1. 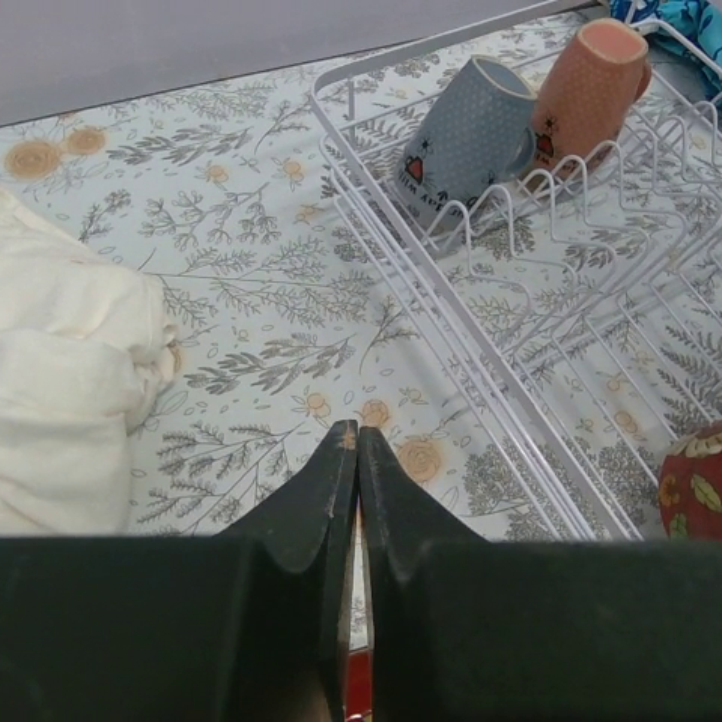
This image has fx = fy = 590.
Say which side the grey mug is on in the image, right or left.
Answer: Right.
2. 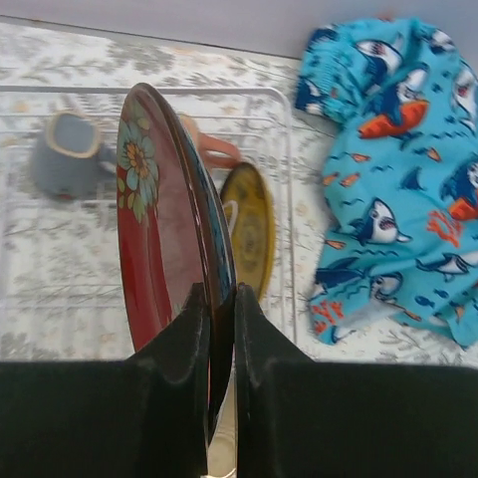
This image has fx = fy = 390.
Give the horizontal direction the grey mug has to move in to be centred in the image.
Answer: Right.
